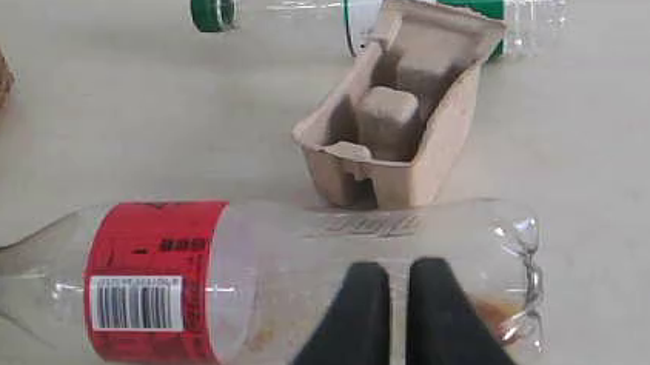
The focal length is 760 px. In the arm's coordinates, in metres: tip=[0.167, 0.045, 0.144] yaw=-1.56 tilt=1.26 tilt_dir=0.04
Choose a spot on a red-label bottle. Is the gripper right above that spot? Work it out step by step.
Red-label bottle: at (157, 282)
Spot straight below the gripper: below the image
Error right in the image ~ -0.095 m
Error up in the image ~ 0.103 m
Image right, in the arm's axes = (cos(yaw), sin(yaw)) = (cos(-1.56), sin(-1.56)) = (0.011, -1.000)
Image up, in the arm's axes = (-sin(yaw), cos(yaw)) = (1.000, 0.011)
Move = error right * image right + error up * image up = -0.095 * (0.011, -1.000) + 0.103 * (1.000, 0.011) = (0.102, 0.096) m
Goal = tip + move = (0.167, 0.045) + (0.102, 0.096) = (0.269, 0.141) m
Distance to move = sqrt(0.102**2 + 0.096**2) = 0.140 m
Lined up (within 0.02 m)? 0.140 >= 0.02, so no
